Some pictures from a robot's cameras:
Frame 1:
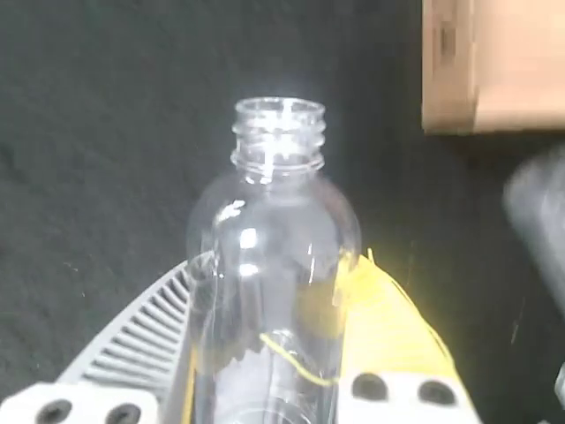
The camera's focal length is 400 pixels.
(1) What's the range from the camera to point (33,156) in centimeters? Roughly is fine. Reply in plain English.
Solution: From where the picture was taken, point (33,156) is about 20 cm away.
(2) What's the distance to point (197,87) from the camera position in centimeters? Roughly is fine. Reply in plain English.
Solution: The distance from the camera to point (197,87) is 18 cm.
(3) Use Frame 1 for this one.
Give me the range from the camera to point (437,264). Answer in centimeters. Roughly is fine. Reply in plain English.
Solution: Looking through the camera, point (437,264) is about 18 cm away.
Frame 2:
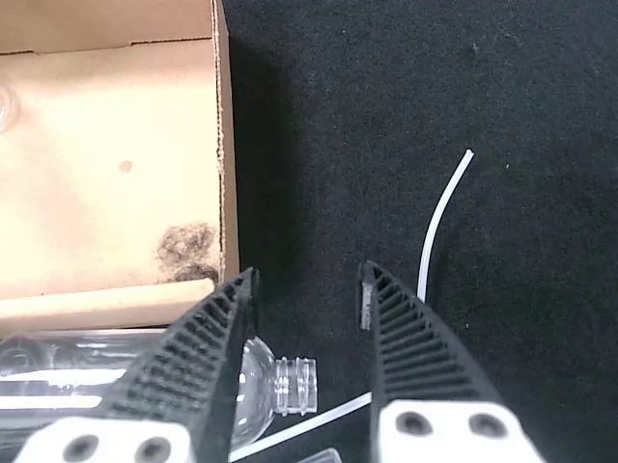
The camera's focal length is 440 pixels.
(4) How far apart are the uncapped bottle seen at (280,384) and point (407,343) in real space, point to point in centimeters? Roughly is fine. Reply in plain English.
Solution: As the crow flies, the uncapped bottle seen at (280,384) to point (407,343) is 7 cm.
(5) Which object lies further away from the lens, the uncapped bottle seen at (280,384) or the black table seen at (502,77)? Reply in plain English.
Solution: Between the black table seen at (502,77) and the uncapped bottle seen at (280,384), the one that lies farther from the camera is the black table.
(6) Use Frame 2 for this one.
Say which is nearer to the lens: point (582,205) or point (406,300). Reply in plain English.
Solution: Of point (582,205) and point (406,300), the one in front from the camera's view is point (406,300).
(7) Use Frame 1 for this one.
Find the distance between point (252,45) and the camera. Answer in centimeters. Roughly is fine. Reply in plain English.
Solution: From the lens, point (252,45) is about 18 cm away.
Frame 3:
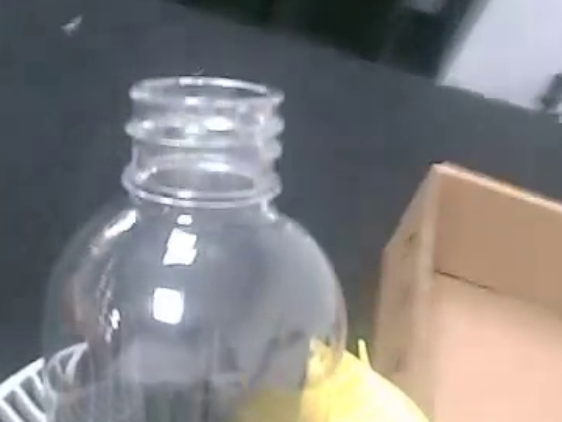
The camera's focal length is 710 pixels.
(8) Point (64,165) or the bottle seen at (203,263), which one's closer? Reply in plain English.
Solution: Of the bottle seen at (203,263) and point (64,165), the one in front from the camera's view is the bottle seen at (203,263).
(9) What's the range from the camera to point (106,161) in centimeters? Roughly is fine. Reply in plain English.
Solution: The depth of point (106,161) is 33 cm.
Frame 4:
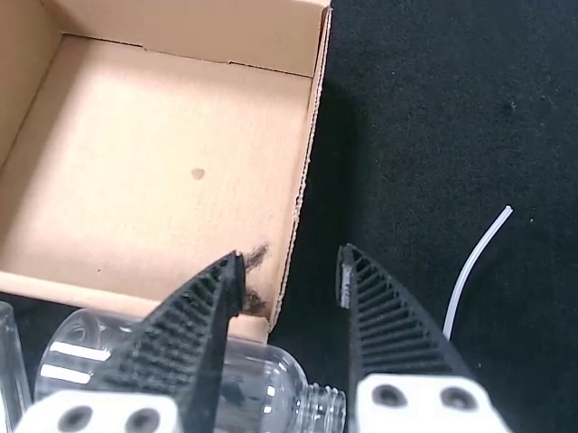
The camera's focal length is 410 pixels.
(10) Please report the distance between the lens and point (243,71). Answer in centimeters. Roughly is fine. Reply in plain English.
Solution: Seen from the camera, point (243,71) lies at a depth of 23 cm.
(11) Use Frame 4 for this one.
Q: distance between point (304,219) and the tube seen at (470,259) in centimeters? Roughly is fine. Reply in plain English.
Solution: A straight line from point (304,219) to the tube seen at (470,259) would be 8 cm long.
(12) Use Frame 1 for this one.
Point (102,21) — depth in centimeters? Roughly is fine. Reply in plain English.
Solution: The estimated depth of point (102,21) from the camera is 18 cm.
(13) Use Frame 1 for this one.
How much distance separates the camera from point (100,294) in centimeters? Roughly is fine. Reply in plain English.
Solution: The range from the camera to point (100,294) is 20 cm.
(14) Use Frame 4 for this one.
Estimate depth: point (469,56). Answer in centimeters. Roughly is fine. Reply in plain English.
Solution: In camera coordinates, point (469,56) has a depth of 24 cm.
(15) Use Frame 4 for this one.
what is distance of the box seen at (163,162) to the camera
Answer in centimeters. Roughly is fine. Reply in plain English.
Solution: The distance from the camera to the box seen at (163,162) is 21 cm.
